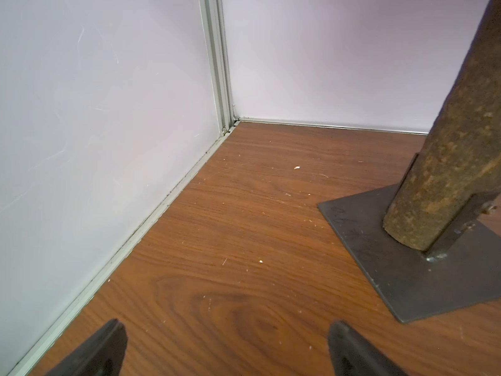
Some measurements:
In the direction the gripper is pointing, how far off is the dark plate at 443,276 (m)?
0.084
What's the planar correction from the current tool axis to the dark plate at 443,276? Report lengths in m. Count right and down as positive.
(0.205, 0.057)
